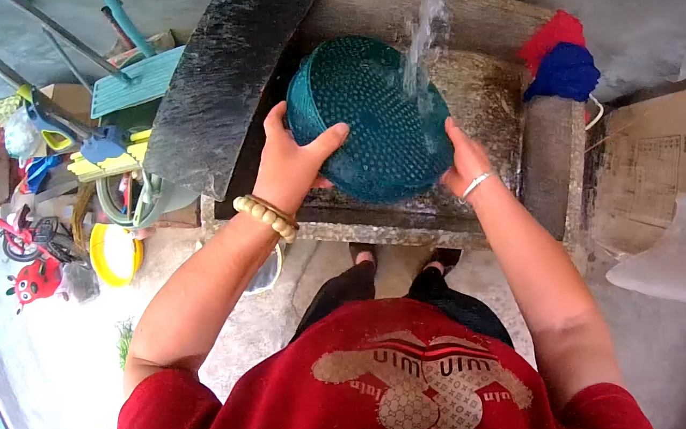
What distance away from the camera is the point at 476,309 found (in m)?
1.169

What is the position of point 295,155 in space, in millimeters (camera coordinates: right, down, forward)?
(-47, -57, 314)

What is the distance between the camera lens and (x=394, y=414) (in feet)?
0.654

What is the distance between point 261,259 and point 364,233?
20.4 cm

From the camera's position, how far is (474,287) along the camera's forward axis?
1163mm

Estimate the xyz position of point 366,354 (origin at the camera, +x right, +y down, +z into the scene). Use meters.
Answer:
(0.017, 0.110, 0.243)

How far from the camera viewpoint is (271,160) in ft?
1.028

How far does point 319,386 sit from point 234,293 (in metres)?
0.142

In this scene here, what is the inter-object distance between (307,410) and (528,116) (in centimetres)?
67.5

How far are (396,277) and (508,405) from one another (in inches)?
41.24

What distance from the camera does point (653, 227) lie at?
0.690 metres

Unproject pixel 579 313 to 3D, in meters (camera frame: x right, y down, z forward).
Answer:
(0.259, 0.104, 0.283)

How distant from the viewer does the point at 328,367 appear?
229 millimetres

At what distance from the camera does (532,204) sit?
585mm

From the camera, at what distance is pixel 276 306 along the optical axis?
4.262ft

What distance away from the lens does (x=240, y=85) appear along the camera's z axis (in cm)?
48.1
